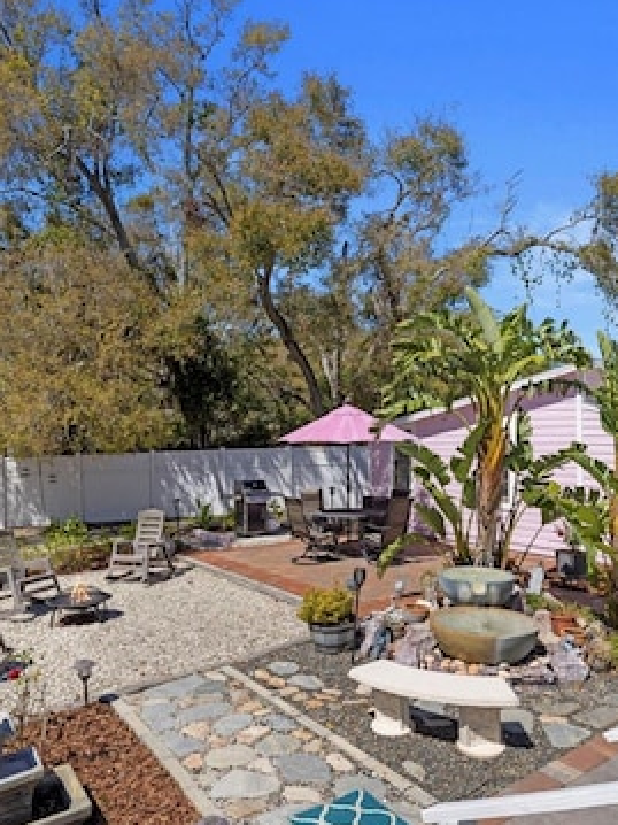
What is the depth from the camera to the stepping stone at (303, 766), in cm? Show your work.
Edges: (277, 770), (330, 770)
Physical size across the line of sight: about 36.9 cm
Size in pixels = 330 - 277 = 53 px
Focal length: about 650 px
Distance = focal length * physical size / size in pixels = 650 * 36.9 / 53 = 452.5 cm
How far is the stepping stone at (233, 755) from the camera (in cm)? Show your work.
Edges: (204, 761), (255, 752)
Physical size across the line of sight: about 37.3 cm
Size in pixels = sqrt((255 - 204)^2 + (761 - 752)^2) = 52 px
Distance = focal length * physical size / size in pixels = 650 * 37.3 / 52 = 466.2 cm
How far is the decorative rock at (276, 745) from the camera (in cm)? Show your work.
Edges: (256, 749), (297, 739)
Physical size across the line of sight: about 31.6 cm
Size in pixels = sqrt((297 - 256)^2 + (749 - 739)^2) = 42 px
Distance = focal length * physical size / size in pixels = 650 * 31.6 / 42 = 489.0 cm
